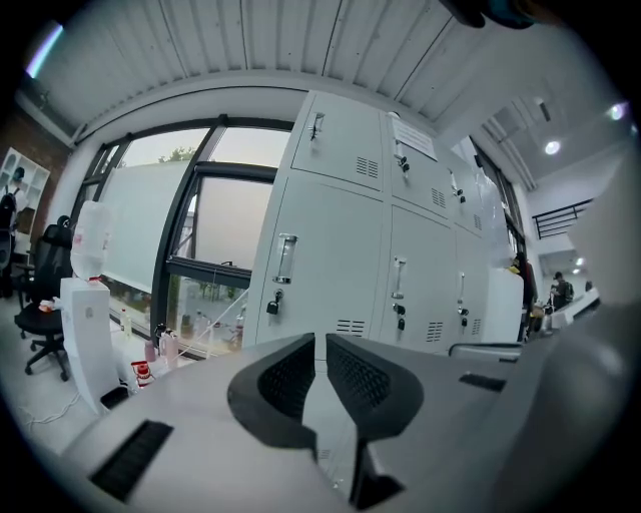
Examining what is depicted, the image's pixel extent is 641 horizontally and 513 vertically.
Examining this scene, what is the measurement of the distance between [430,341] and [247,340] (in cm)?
50.9

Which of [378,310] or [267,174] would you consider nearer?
[378,310]

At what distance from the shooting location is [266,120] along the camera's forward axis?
119.7 centimetres

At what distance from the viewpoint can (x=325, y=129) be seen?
1.284ft

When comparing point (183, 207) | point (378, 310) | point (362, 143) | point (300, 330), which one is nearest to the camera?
point (300, 330)

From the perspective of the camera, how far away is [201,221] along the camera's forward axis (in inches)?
43.82

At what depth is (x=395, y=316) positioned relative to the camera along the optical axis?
1.167 ft

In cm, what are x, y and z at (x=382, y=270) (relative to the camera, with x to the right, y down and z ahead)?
(16.0, 3.0, 36.4)

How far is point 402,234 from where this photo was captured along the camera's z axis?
38.7cm

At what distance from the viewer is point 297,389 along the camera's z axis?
0.080m

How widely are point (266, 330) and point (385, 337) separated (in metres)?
0.291

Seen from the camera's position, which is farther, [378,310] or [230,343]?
[230,343]

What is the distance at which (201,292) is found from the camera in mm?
1102

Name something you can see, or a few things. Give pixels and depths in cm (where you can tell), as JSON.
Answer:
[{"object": "full-height window", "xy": [215, 220]}, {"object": "water dispenser", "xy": [88, 302]}, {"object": "padlock", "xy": [273, 297], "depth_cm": 31.3}]

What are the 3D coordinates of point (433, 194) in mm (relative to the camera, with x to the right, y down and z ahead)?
(404, -223, 435)

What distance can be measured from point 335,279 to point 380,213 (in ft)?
0.704

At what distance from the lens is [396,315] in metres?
0.357

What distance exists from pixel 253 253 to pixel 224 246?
0.266 m
